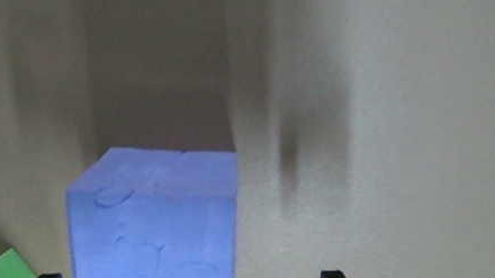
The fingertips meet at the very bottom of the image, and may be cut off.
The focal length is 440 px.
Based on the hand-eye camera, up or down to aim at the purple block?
up
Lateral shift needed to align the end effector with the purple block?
left by 1.3 cm
